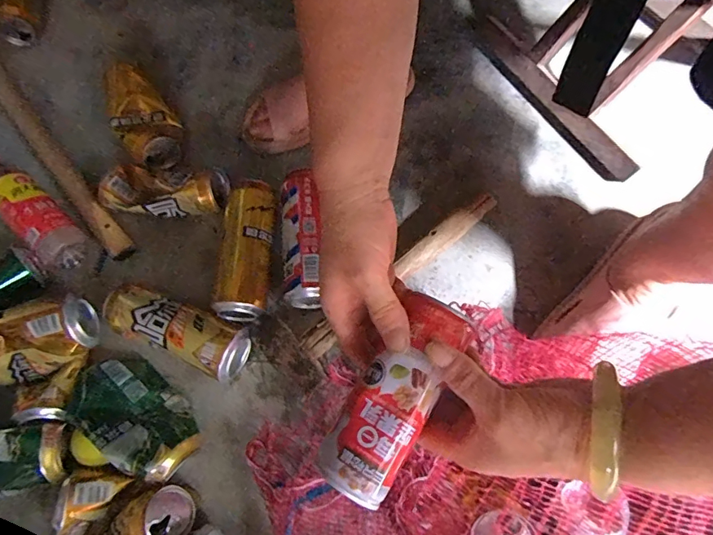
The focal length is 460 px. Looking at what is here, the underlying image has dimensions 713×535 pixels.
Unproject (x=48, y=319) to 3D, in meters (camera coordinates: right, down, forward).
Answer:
(-0.326, 0.055, 0.461)

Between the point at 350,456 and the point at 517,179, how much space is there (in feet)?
1.551

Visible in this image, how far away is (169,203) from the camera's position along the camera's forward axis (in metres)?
0.562

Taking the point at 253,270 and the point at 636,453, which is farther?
the point at 253,270

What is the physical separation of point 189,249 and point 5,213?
0.764ft

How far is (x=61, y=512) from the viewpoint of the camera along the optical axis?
1.450 ft

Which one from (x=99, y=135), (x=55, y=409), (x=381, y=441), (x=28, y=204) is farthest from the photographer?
(x=99, y=135)

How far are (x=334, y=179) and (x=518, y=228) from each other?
1.250 ft

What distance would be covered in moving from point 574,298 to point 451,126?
296 mm

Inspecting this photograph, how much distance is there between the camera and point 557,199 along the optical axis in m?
0.614

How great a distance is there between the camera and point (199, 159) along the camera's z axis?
64.7 cm

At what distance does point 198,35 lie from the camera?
2.391 ft

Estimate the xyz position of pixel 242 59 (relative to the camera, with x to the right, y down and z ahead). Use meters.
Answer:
(-0.181, -0.329, 0.712)

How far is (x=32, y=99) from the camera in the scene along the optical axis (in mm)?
724

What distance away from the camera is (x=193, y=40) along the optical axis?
725 millimetres

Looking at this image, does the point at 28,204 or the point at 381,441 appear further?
the point at 28,204

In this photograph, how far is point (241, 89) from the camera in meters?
0.694

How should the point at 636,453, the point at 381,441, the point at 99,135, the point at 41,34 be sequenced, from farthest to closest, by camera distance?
the point at 41,34 → the point at 99,135 → the point at 381,441 → the point at 636,453

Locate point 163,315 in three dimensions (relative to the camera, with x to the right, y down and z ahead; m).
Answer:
(-0.214, 0.053, 0.493)

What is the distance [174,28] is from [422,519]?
2.569 feet

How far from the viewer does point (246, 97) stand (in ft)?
2.253

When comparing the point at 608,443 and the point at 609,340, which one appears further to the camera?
the point at 609,340

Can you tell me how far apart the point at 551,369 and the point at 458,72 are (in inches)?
17.62
